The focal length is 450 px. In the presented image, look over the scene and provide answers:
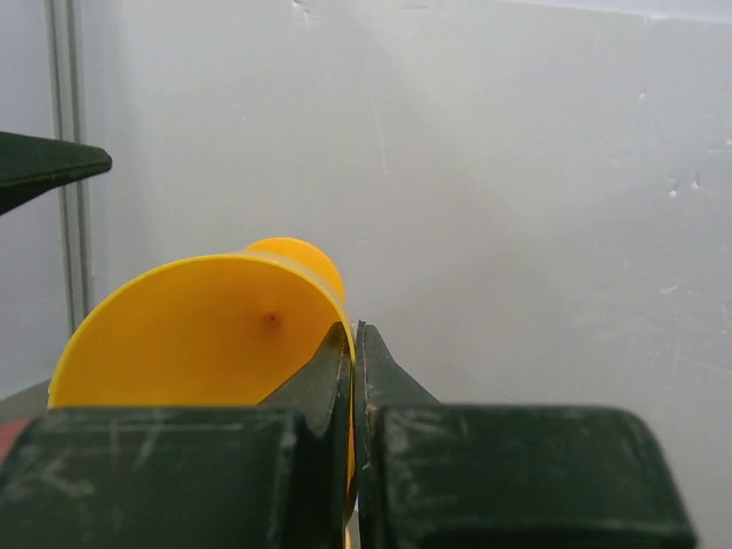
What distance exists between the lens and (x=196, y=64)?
54.3 centimetres

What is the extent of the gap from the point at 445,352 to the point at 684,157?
0.278m

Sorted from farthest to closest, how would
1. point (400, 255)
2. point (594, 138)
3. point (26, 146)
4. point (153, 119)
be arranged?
point (153, 119) → point (400, 255) → point (594, 138) → point (26, 146)

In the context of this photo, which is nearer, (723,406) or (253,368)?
(253,368)

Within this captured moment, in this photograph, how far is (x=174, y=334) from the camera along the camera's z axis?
0.452 feet

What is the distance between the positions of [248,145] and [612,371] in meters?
0.460

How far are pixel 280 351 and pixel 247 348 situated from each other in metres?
0.013

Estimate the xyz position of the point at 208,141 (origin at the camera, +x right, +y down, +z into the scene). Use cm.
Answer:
(-19.0, -17.4, 56.3)

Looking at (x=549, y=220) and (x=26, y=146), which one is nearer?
(x=26, y=146)

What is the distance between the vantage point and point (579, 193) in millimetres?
393

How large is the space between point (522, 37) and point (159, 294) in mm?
388

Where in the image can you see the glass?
[195,332]

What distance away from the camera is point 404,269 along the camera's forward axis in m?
0.487

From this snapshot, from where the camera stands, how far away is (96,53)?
24.04 inches

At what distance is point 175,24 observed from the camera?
542 mm

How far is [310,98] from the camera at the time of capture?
0.486 meters

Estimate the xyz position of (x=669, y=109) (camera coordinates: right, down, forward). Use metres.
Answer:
(0.244, -0.134, 0.350)

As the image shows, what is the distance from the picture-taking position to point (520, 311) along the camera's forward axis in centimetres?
44.1
